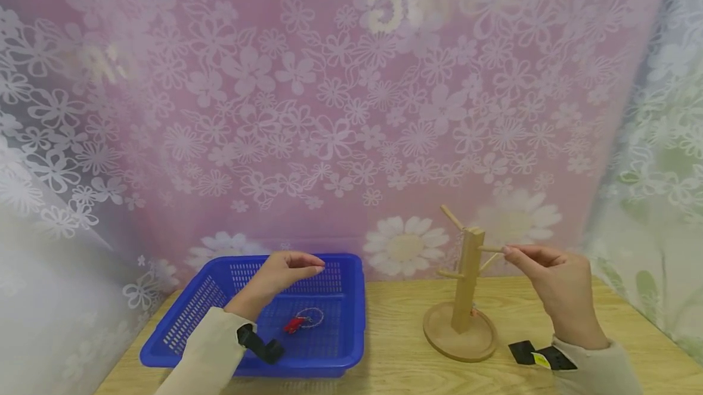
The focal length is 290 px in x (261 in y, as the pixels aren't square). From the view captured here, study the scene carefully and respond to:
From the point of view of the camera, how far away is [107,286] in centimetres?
49.7

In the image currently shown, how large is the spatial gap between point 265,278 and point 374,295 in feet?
1.101

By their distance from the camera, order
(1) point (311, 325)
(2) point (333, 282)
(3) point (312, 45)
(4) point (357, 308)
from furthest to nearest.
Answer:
(2) point (333, 282), (1) point (311, 325), (4) point (357, 308), (3) point (312, 45)

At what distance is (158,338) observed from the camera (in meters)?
0.451

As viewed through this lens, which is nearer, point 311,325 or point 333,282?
point 311,325

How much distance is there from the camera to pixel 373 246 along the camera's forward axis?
61.9cm

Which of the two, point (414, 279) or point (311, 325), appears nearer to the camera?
point (311, 325)

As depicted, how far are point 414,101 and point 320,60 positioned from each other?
0.162 m

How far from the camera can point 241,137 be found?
47.7cm

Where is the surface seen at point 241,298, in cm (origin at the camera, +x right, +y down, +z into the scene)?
(-14.5, 14.8, 37.2)

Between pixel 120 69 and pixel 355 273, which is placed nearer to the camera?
pixel 120 69

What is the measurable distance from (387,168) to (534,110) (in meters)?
0.261

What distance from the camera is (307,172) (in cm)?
52.2

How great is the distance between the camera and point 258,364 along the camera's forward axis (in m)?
0.415

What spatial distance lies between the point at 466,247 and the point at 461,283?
0.083m

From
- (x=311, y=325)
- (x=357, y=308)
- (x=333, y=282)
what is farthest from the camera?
(x=333, y=282)

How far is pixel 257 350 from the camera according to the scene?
0.351m

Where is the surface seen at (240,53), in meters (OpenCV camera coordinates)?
(-0.159, -0.229, 0.404)

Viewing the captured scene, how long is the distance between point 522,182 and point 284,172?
1.469 feet

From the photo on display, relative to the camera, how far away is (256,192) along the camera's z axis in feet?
1.795

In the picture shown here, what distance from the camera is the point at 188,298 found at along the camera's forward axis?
0.534 metres

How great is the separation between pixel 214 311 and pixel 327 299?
314mm

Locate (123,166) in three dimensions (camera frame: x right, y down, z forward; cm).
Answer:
(-42.1, -6.3, 51.1)
